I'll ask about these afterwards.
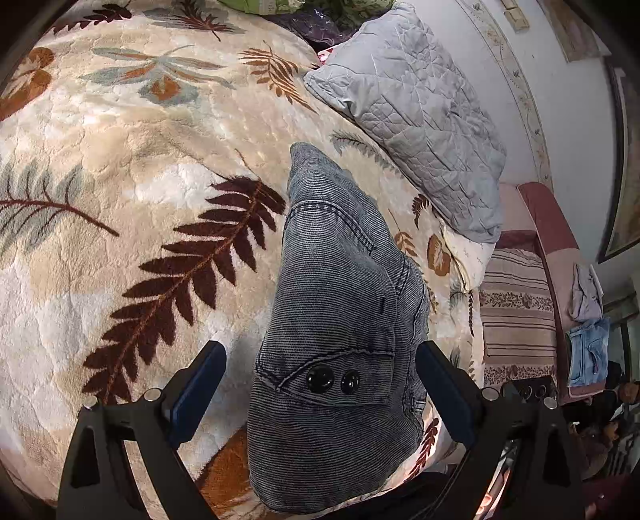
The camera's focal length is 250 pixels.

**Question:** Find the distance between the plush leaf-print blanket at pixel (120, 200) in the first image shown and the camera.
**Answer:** 3.9in

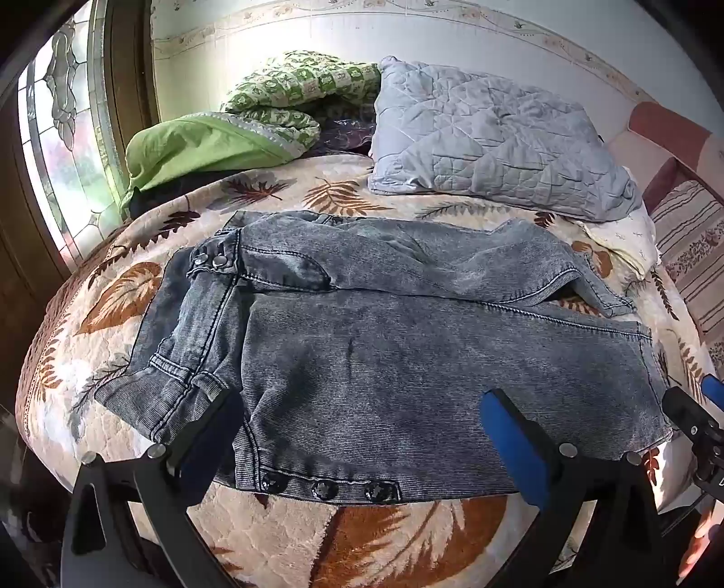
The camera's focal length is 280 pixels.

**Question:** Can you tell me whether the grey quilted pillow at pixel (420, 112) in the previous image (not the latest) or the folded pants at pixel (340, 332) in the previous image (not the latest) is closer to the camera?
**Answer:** the folded pants

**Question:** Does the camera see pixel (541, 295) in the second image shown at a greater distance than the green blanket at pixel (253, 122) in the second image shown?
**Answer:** no

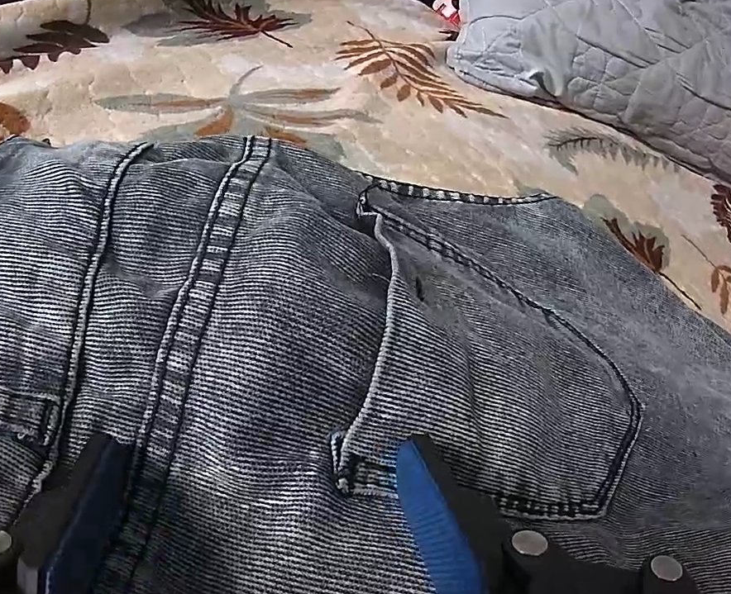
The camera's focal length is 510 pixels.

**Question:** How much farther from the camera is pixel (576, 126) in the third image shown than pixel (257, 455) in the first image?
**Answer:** 14.4in

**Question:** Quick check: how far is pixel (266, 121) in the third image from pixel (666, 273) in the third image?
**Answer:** 11.6in

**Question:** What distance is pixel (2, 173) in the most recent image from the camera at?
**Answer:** 5.5in

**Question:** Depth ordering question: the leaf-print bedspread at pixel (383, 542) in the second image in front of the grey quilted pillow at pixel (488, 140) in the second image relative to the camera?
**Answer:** yes

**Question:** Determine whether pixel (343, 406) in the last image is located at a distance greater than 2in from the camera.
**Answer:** yes

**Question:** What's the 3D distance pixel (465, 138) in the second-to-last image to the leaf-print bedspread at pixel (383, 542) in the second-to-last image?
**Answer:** 22.6in

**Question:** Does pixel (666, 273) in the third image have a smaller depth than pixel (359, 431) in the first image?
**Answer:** no

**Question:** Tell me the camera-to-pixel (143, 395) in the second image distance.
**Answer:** 6.3in

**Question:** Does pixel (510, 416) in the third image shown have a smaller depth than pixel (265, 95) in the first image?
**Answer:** yes

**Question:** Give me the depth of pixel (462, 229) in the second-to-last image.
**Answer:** 14.9in

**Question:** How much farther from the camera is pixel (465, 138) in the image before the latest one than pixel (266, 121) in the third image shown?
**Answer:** 4.7in

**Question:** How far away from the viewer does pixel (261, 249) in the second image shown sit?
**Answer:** 10.2in

